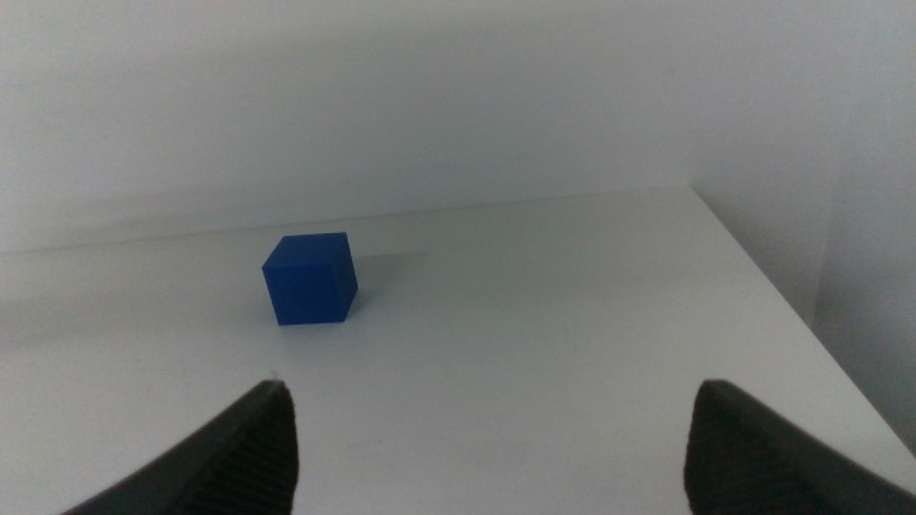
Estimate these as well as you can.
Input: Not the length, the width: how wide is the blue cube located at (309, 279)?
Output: 2.8 inches
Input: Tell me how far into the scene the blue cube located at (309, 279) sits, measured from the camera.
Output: 18.4 inches
